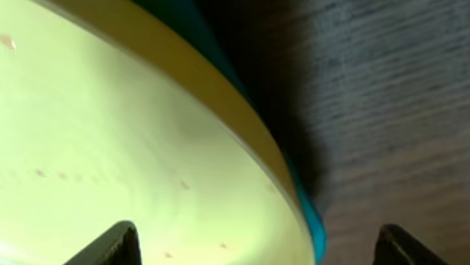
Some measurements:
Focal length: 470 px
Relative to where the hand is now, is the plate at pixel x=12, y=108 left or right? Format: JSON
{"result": "left"}
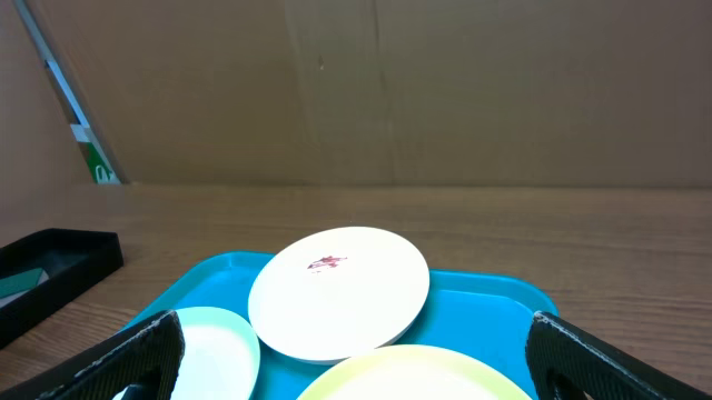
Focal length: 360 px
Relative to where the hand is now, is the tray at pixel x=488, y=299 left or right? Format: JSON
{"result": "right"}
